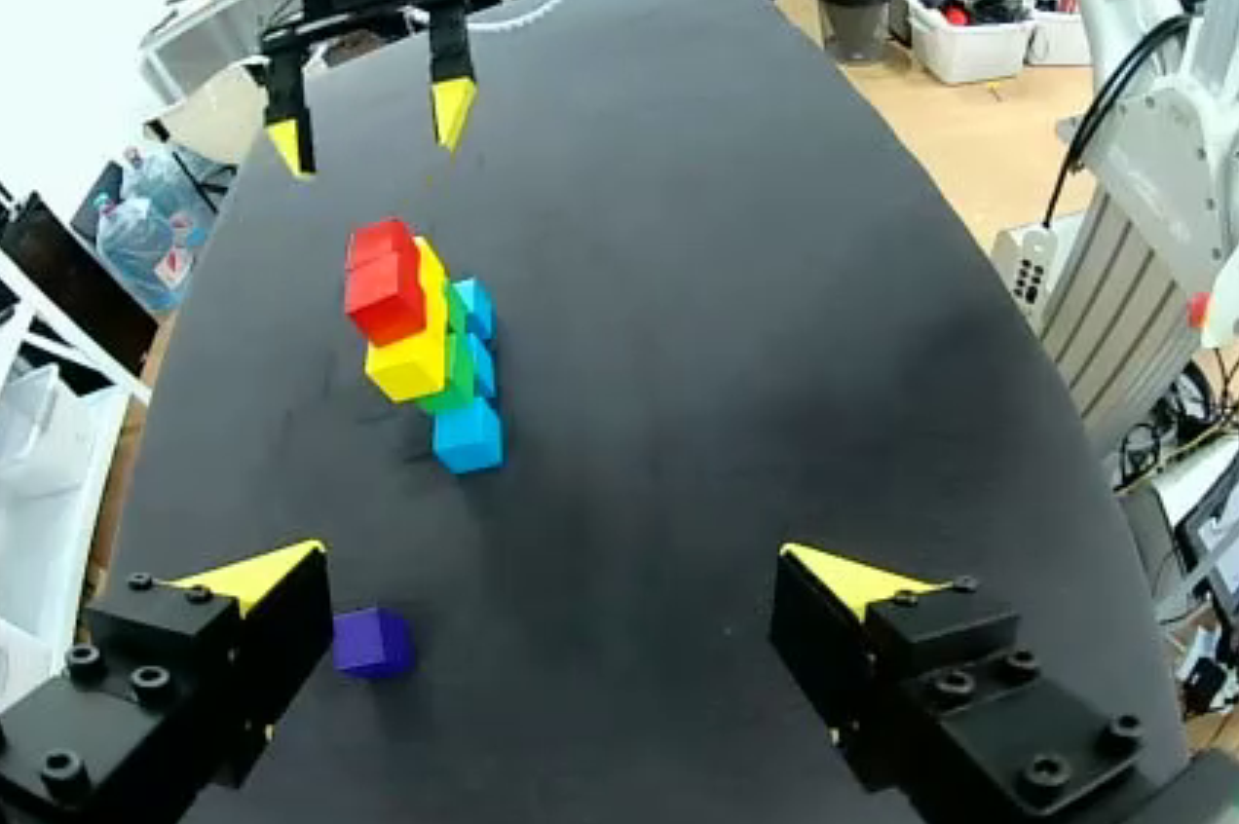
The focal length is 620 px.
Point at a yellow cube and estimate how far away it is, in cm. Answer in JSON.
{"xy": [407, 366], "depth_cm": 29.9}
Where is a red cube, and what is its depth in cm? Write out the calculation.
Location: (387, 308)
Edge pixels: (377, 258), (391, 341)
Apparent span = √((391 - 377)² + (341 - 258)²) = 84 px
Actual span ≈ 4.2 cm
Distance = focal length × actual span / apparent span = 620 × 4.2 / 84 = 31.0 cm
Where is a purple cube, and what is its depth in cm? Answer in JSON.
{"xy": [375, 650], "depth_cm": 26.7}
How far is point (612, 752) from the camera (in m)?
0.233
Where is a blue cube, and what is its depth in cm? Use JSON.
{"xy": [466, 439], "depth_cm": 32.9}
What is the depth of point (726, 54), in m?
0.548
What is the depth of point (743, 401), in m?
0.327
